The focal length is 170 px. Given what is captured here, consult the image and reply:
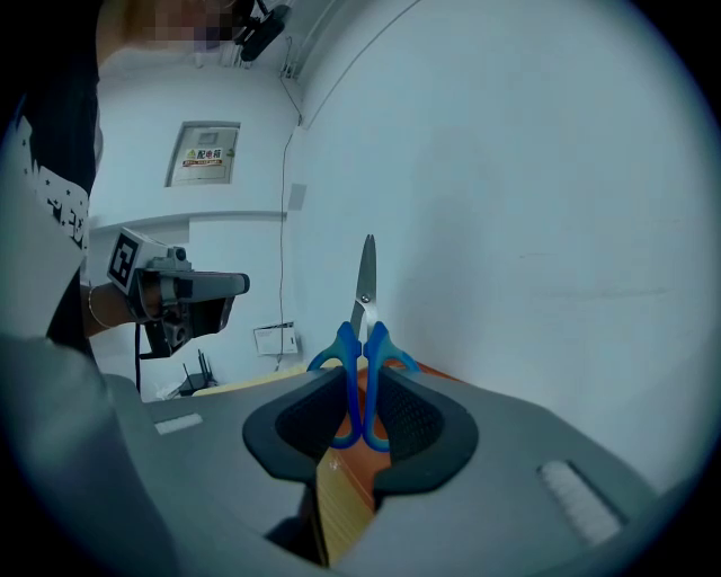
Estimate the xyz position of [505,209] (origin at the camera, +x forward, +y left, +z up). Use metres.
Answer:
(0.241, -0.263, 0.139)

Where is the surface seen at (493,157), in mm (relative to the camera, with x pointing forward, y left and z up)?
(231, -256, 248)

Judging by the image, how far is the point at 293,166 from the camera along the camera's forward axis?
1.07 meters

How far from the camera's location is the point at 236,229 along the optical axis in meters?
0.96

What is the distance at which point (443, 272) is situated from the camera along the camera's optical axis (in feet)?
1.21

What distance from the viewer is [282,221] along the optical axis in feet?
3.69

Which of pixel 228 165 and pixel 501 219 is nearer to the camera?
pixel 501 219

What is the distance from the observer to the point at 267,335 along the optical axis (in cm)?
107.8

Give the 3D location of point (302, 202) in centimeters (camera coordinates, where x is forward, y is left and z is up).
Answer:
(110.4, 42.4, 59.0)

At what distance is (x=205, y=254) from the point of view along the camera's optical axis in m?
0.86

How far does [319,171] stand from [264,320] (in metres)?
1.03

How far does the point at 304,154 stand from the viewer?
100.6 cm

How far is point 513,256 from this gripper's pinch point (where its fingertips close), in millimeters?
328

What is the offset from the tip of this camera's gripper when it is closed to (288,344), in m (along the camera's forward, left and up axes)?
(0.993, 0.504, -0.363)

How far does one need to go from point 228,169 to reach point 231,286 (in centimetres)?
133.0

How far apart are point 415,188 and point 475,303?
0.32 metres

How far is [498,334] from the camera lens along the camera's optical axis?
274 millimetres

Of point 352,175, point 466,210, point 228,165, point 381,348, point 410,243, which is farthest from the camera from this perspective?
point 228,165

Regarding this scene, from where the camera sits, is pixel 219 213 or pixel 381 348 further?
pixel 219 213

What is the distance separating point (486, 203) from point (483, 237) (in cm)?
6.7

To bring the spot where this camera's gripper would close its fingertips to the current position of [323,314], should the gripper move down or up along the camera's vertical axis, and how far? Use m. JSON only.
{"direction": "down", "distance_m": 0.114}

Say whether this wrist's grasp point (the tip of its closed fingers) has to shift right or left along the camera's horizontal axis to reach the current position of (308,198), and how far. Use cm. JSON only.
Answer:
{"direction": "left", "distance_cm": 33.5}

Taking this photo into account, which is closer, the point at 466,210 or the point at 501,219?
the point at 501,219

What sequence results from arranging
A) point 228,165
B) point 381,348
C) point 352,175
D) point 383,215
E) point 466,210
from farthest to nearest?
1. point 228,165
2. point 352,175
3. point 383,215
4. point 466,210
5. point 381,348

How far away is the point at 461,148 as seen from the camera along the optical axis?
278 mm

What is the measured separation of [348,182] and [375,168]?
172 mm

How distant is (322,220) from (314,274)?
314 mm
